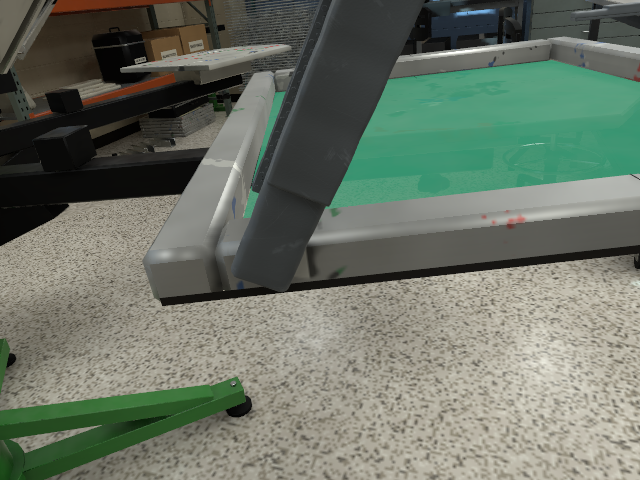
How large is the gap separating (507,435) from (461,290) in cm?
68.5

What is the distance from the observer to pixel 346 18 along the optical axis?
0.144 m

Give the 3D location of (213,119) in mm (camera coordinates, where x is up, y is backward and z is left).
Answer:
(1293, -5094, 1143)

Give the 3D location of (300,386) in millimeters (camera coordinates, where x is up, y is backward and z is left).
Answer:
(-458, -1484, 61)

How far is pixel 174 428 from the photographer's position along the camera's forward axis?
4.311 ft

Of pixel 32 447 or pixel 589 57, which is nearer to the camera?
pixel 589 57

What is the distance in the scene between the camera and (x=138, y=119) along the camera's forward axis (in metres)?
5.122

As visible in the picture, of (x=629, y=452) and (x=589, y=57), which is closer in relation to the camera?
(x=589, y=57)

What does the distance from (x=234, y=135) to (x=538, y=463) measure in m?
1.160

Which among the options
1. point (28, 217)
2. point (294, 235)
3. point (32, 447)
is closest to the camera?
point (294, 235)

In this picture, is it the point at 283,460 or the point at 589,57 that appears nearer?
the point at 589,57

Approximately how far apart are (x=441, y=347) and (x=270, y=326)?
2.044ft

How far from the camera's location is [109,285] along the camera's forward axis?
2.186 meters

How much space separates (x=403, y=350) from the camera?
1.580 m

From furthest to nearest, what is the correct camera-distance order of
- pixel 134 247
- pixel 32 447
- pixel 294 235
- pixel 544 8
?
pixel 544 8
pixel 134 247
pixel 32 447
pixel 294 235

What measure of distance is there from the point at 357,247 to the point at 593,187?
0.125m

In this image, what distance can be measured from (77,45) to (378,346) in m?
4.207

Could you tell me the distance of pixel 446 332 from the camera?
1.638 meters

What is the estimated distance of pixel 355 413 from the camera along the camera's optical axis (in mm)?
1365

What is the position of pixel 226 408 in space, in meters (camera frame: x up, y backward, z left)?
(-0.487, -1.371, 0.270)

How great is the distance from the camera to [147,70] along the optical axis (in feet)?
4.722

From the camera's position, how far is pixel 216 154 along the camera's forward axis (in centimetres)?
36.8

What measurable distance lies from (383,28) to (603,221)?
153 mm
